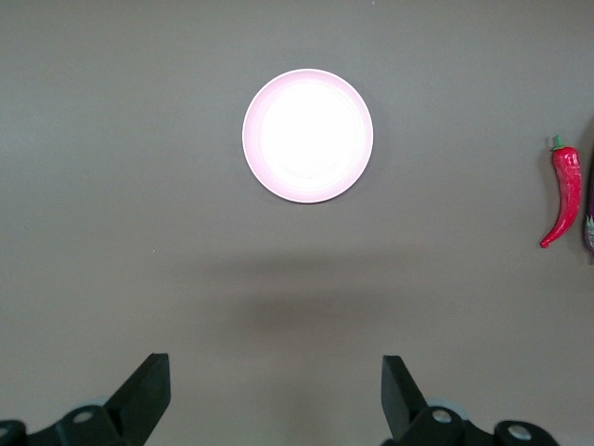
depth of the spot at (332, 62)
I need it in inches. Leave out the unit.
21.6

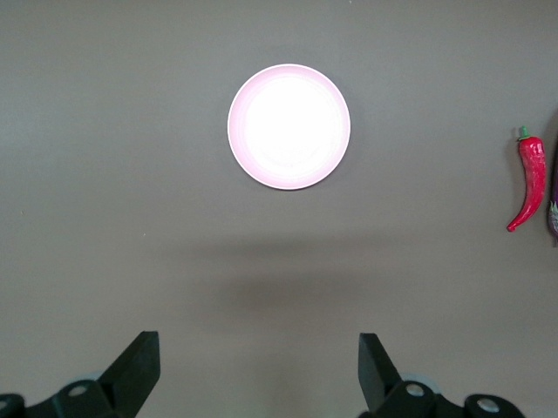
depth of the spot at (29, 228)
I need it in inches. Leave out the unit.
23.6

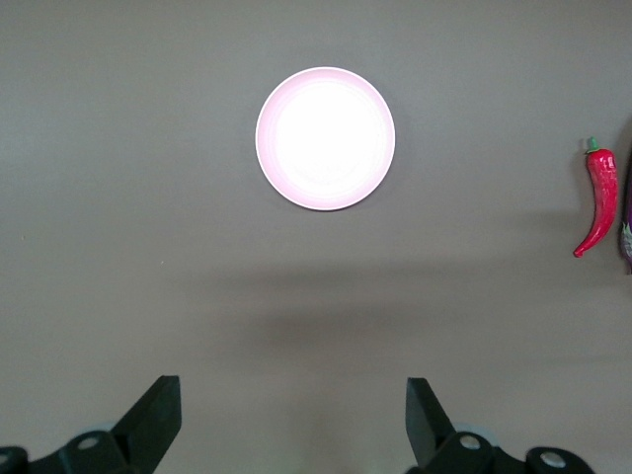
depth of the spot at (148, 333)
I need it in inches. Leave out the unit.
24.2

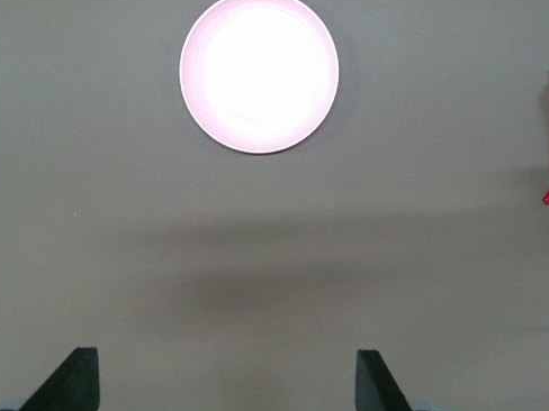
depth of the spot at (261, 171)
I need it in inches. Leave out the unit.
22.9

